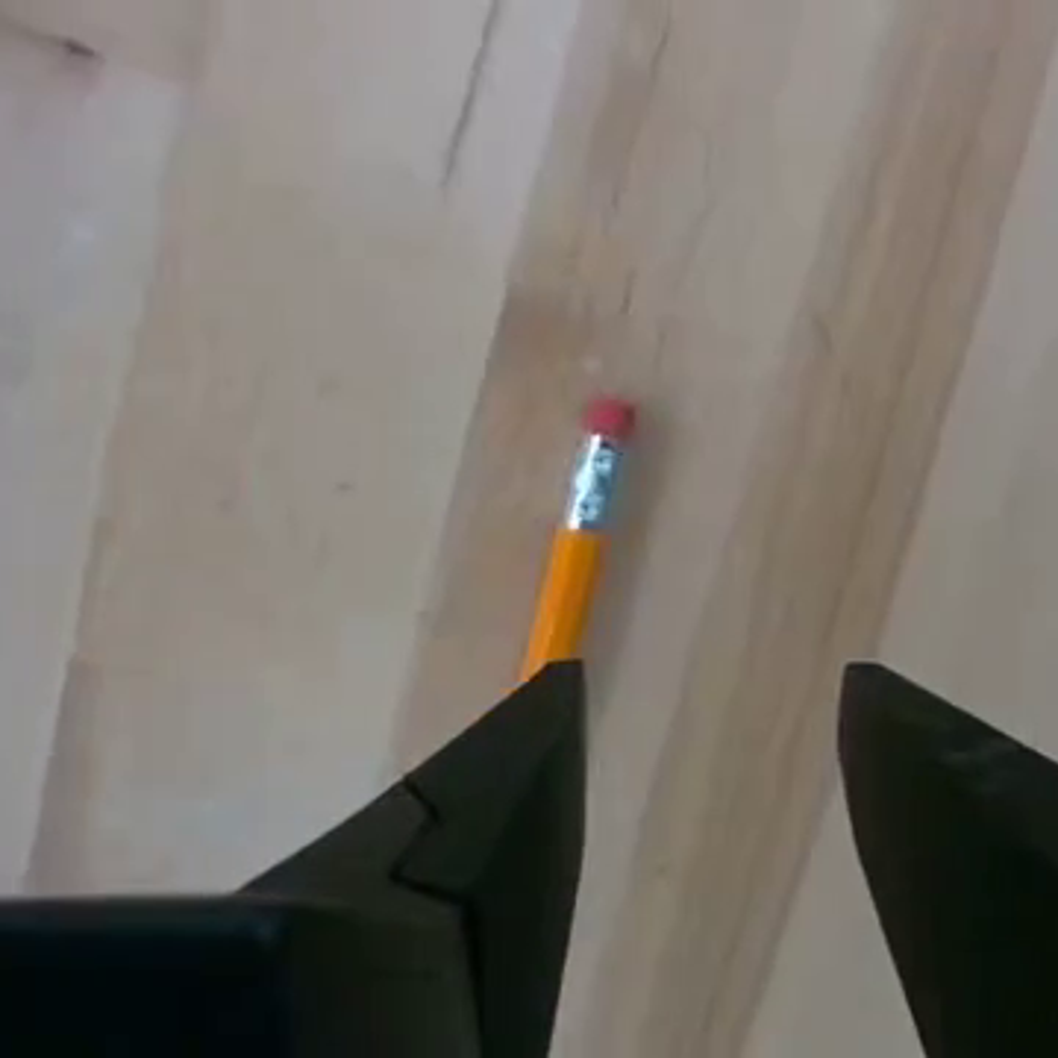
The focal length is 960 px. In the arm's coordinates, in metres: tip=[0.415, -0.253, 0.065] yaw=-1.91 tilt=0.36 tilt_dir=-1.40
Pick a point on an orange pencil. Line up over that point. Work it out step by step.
Orange pencil: at (568, 592)
Where the gripper would land: (626, 627)
Offset right in the picture ≈ -0.010 m
Offset up in the picture ≈ 0.006 m
Picture right, in the arm's axes = (cos(yaw), sin(yaw)) = (cos(-1.91), sin(-1.91)) = (-0.333, -0.943)
Picture up, in the arm's axes = (-sin(yaw), cos(yaw)) = (0.943, -0.333)
Move = offset right · picture right + offset up · picture up = -0.010 · (-0.333, -0.943) + 0.006 · (0.943, -0.333) = (0.009, 0.007) m
Goal = tip + move = (0.415, -0.253) + (0.009, 0.007) = (0.424, -0.246) m
Length of the move = √(0.009² + 0.007²) = 0.011 m
Lined up before the move (within 0.02 m)? 0.011 < 0.02, so yes
